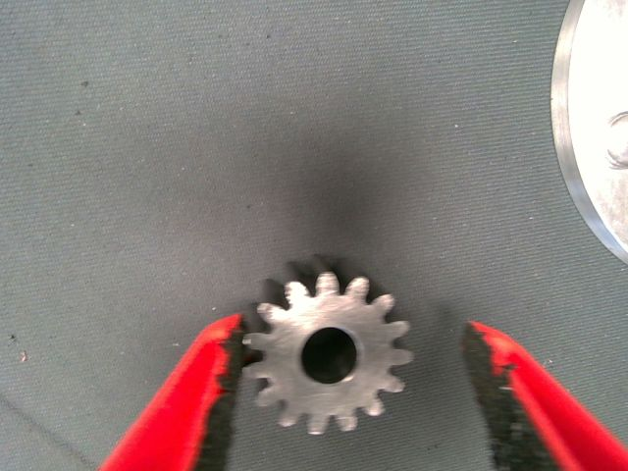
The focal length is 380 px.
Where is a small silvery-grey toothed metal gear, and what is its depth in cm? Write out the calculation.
Location: (345, 316)
Edge pixels: (259, 361), (391, 344)
Size in the image = √((391 − 259)² + (361 − 344)²) = 133 px
Actual size ≈ 3.6 cm
Depth = focal length × actual size / size in the image = 380 × 3.6 / 133 = 10.3 cm
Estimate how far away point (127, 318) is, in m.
0.108
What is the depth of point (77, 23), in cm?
9.8
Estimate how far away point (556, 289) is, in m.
0.127
